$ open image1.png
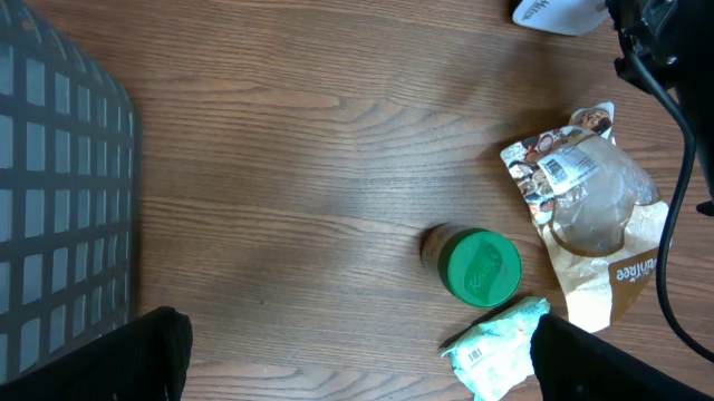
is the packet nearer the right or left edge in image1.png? right
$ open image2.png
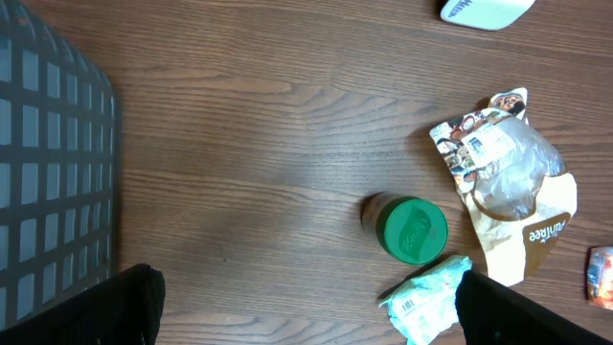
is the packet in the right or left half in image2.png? right
